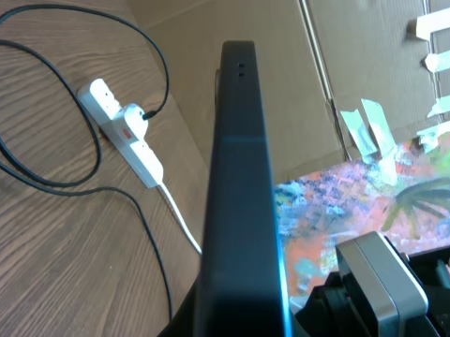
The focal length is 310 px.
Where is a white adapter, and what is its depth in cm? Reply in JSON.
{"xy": [121, 122], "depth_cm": 46.8}
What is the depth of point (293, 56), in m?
0.874
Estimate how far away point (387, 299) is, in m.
0.128
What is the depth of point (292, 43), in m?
0.857
